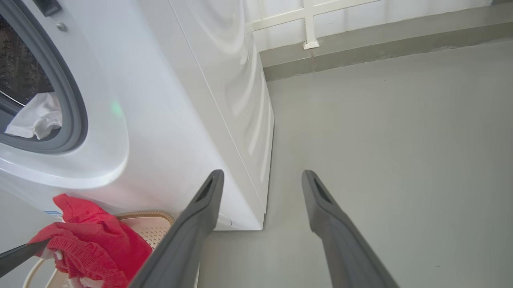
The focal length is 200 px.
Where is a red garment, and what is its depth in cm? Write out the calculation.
Pixel: (92, 244)
Endpoints: (67, 273), (110, 214)
Size in pixels = √((110 - 67)² + (273 - 214)²) = 73 px
Actual size ≈ 10.9 cm
Depth = focal length × actual size / size in pixels = 200 × 10.9 / 73 = 29.9 cm
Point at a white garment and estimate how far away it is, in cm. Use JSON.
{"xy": [36, 117], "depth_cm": 35.1}
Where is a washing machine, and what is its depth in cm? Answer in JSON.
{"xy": [180, 100], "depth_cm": 20.7}
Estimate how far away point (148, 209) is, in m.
0.408
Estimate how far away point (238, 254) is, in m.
0.434
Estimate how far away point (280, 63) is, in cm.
93.9
